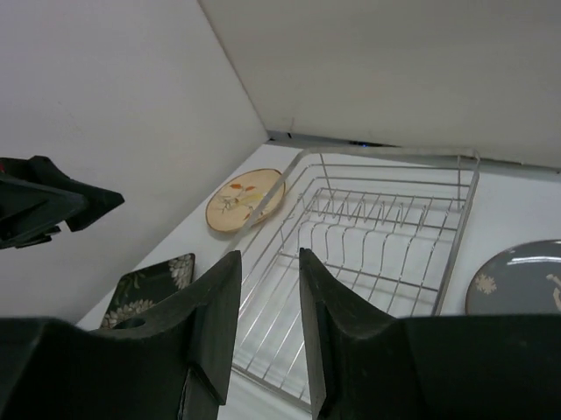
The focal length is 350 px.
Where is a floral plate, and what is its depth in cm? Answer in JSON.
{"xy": [143, 288], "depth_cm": 68.9}
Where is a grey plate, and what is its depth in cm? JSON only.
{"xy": [519, 282], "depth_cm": 42.3}
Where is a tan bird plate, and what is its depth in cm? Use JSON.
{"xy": [230, 207], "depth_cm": 79.7}
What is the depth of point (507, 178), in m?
0.562
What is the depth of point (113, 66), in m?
0.708
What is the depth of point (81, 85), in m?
0.678
